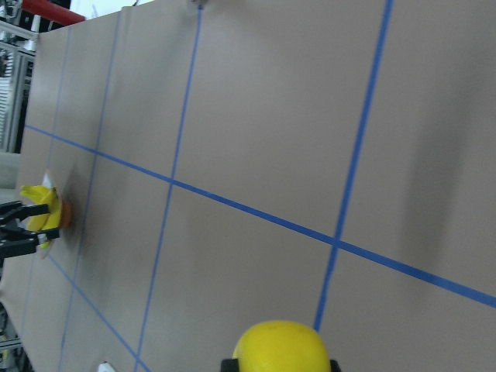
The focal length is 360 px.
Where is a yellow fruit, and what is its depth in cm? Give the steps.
Location: (276, 345)
Opposite edges: (236, 346), (324, 346)
Size in the image = 324 - 236 = 88 px
True size ≈ 3.9 cm
Depth = focal length × true size / size in the image = 360 × 3.9 / 88 = 16.0 cm
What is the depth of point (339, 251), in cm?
44.2
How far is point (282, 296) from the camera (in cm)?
48.7
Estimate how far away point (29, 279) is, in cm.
122.5
